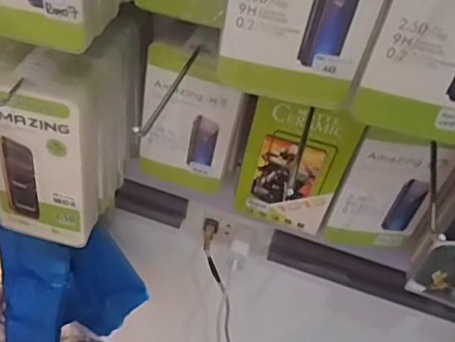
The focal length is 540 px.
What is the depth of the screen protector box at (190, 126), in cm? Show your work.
Edge pixels: (197, 48), (197, 190)
Physical size ≈ 13.5 cm
Size in the image = 190 - 48 = 142 px
Distance = focal length × physical size / size in the image = 540 × 13.5 / 142 = 51.3 cm
